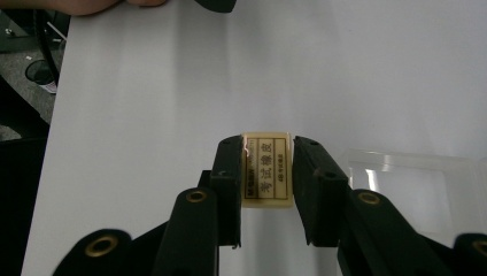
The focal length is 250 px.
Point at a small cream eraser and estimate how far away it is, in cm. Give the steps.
Pixel: (265, 152)
Opposite edges: (267, 132), (267, 207)
Apparent size = 207 - 132 = 75 px
Real size ~ 2.7 cm
Depth = focal length * real size / apparent size = 250 * 2.7 / 75 = 9.0 cm
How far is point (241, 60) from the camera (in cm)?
19.0
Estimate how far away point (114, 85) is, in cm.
18.4
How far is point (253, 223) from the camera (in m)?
0.148
